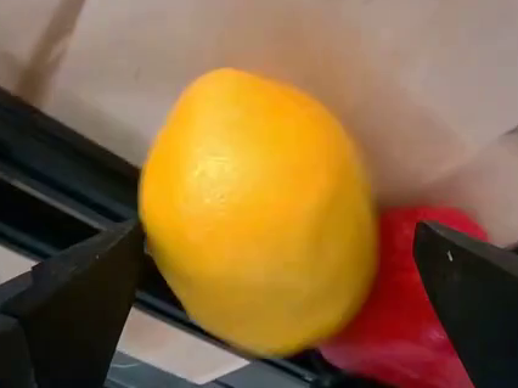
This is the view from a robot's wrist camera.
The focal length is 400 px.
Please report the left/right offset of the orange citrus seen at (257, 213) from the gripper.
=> Left by 0.3 inches
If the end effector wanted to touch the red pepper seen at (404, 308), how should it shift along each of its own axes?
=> Right by 1.6 inches, down by 1.2 inches, forward by 0.3 inches
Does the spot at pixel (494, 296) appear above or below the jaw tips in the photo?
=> Below
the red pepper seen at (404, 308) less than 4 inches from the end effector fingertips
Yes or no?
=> Yes
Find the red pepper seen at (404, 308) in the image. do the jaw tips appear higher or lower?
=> Higher
